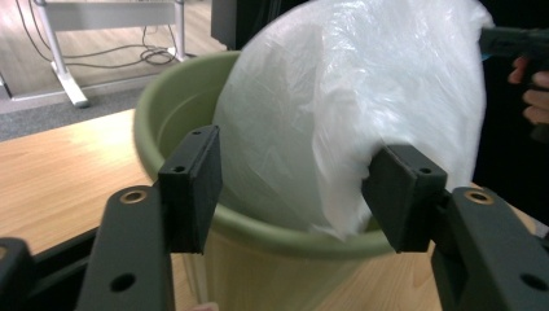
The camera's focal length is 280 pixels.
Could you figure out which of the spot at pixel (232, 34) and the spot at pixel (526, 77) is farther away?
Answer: The spot at pixel (232, 34)
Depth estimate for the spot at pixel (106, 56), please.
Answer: 1.86 metres
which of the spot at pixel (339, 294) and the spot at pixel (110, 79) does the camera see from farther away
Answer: The spot at pixel (110, 79)
